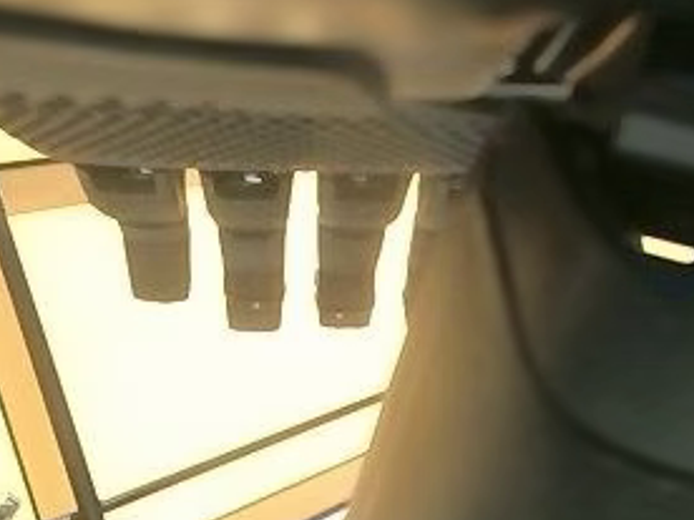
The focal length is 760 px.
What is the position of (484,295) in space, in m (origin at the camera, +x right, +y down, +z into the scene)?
(0.009, 0.003, 0.052)

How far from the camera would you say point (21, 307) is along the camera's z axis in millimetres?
515

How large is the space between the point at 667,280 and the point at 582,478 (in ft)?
0.04

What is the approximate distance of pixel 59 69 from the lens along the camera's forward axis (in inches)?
2.51

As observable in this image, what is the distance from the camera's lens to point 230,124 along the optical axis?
6.9cm

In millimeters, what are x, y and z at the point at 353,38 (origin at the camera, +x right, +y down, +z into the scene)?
(0, -14, 53)

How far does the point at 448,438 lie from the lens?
54 millimetres

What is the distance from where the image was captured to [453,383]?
0.176ft

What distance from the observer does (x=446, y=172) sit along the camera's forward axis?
0.07 meters

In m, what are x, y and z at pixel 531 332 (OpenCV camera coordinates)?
(0.012, 0.005, 0.049)

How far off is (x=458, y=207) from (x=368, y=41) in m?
0.01

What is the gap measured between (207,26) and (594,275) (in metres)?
0.03

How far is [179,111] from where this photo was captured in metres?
0.07

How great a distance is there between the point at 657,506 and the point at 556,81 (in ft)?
0.10

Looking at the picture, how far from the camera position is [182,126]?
7.4 cm

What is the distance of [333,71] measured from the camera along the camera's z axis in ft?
0.18
